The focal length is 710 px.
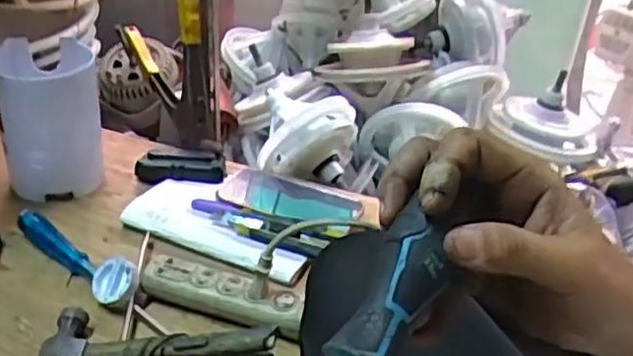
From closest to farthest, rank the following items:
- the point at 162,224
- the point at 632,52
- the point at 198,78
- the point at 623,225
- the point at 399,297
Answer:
the point at 399,297 < the point at 162,224 < the point at 198,78 < the point at 623,225 < the point at 632,52

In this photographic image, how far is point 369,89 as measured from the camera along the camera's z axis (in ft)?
3.385

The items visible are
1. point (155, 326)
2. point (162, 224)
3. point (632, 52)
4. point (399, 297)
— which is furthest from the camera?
point (632, 52)

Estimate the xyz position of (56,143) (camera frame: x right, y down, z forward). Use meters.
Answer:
(-0.288, -0.039, 0.770)

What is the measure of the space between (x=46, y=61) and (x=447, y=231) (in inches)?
37.10

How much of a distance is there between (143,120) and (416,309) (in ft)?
2.574

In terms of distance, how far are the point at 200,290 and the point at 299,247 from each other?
0.127 meters

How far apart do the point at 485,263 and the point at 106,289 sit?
461 mm

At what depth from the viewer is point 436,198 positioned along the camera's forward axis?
0.957ft

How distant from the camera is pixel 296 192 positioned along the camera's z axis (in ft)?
2.909

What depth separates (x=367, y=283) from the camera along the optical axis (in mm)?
574

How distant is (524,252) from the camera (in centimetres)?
29.1

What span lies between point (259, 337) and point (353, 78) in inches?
20.46

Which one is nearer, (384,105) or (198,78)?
(198,78)

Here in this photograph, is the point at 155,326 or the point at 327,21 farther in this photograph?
the point at 327,21

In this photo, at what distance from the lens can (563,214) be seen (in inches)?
12.35

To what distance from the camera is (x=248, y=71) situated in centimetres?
112.3

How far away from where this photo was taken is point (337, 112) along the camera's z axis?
93.6cm

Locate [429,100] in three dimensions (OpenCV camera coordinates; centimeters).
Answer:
(16.6, -11.3, 105.0)

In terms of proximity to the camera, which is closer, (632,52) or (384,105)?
(384,105)

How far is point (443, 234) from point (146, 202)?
1.835ft

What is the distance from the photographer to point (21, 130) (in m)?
0.756

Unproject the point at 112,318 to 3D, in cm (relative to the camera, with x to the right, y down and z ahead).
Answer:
(-19.3, 13.3, 65.7)
